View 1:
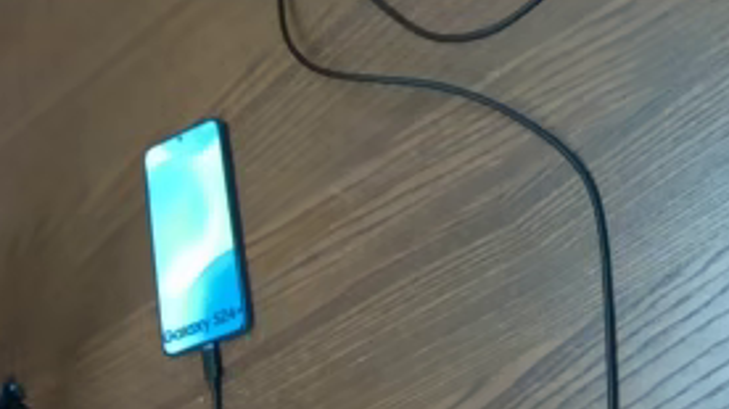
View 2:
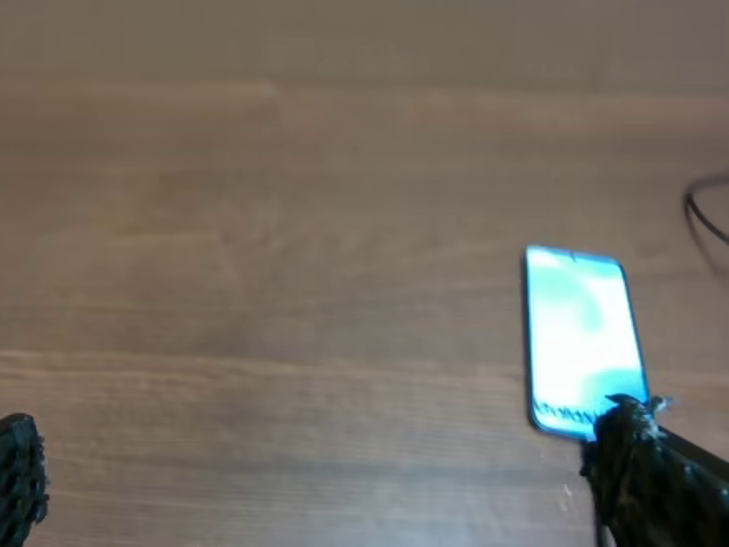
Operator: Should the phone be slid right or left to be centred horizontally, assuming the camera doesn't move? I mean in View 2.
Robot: Left
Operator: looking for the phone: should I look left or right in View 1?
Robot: Left
